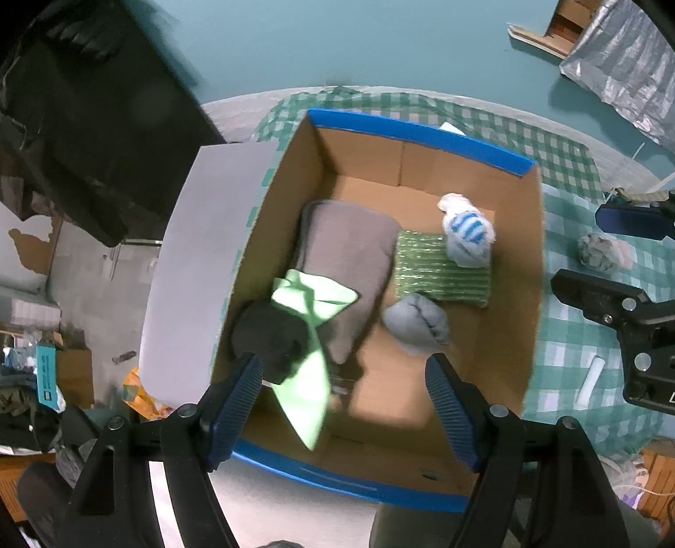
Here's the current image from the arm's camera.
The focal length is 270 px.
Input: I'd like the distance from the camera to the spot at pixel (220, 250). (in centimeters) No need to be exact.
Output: roughly 32 centimeters
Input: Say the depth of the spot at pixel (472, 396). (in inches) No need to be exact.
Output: roughly 3 inches
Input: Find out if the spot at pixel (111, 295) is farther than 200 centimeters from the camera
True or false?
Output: false
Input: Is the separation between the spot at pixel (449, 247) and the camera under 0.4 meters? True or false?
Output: true
